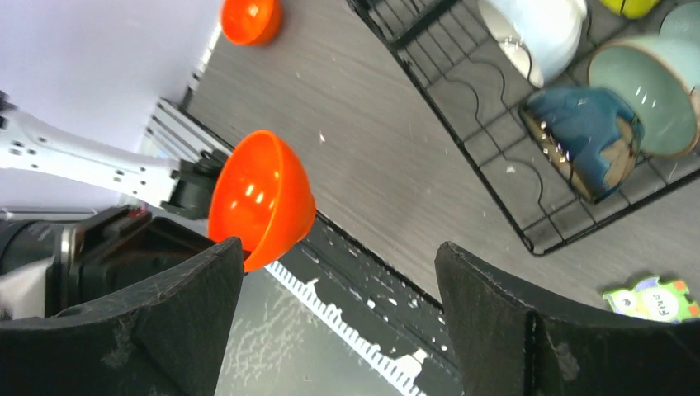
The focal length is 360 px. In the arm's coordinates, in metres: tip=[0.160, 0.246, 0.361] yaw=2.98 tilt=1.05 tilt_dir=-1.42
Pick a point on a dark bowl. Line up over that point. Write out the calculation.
Dark bowl: at (581, 140)
Spot straight below the gripper: (471, 239)
Offset right in the picture ≈ 0.112 m
Offset up in the picture ≈ 0.083 m
Picture right, in the arm's axes = (cos(yaw), sin(yaw)) = (cos(2.98), sin(2.98)) = (-0.987, 0.161)
Picture up, in the arm's axes = (-sin(yaw), cos(yaw)) = (-0.161, -0.987)
Move = offset right * picture right + offset up * picture up = 0.112 * (-0.987, 0.161) + 0.083 * (-0.161, -0.987) = (-0.124, -0.064) m
Target = tip + move = (0.160, 0.246) + (-0.124, -0.064) = (0.036, 0.182) m
Distance to move = sqrt((-0.124)^2 + (-0.064)^2) = 0.140 m
Lined up to begin with (within 0.02 m)? 0.140 >= 0.02, so no
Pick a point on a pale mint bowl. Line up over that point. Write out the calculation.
Pale mint bowl: at (652, 91)
Spot straight below the gripper: (471, 239)
Offset right in the picture ≈ 0.179 m
Offset up in the picture ≈ 0.138 m
Picture right, in the arm's axes = (cos(yaw), sin(yaw)) = (cos(2.98), sin(2.98)) = (-0.987, 0.161)
Picture up, in the arm's axes = (-sin(yaw), cos(yaw)) = (-0.161, -0.987)
Move = offset right * picture right + offset up * picture up = 0.179 * (-0.987, 0.161) + 0.138 * (-0.161, -0.987) = (-0.199, -0.107) m
Target = tip + move = (0.160, 0.246) + (-0.199, -0.107) = (-0.039, 0.139) m
Distance to move = sqrt((-0.199)^2 + (-0.107)^2) = 0.226 m
Lined up to begin with (within 0.02 m)? 0.226 >= 0.02, so no
